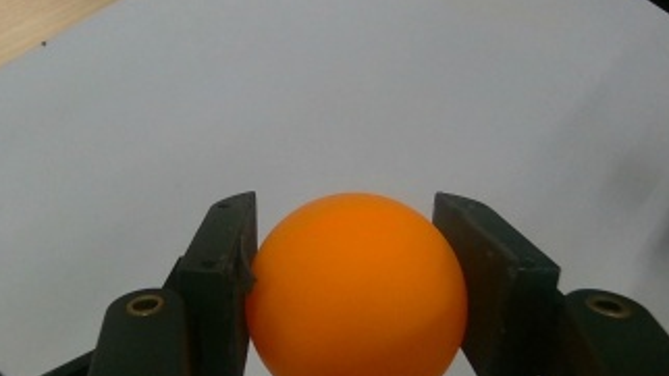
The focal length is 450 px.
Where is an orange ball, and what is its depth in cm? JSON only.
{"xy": [358, 298], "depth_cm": 7.9}
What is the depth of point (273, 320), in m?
0.084
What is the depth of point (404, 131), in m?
0.294
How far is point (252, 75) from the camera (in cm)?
29.3
